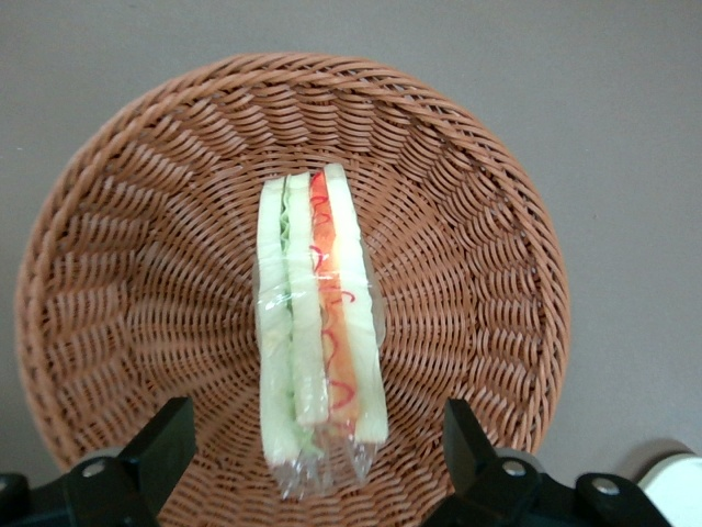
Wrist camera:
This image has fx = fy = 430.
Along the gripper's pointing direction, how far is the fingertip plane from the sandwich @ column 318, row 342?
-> 1.4 cm
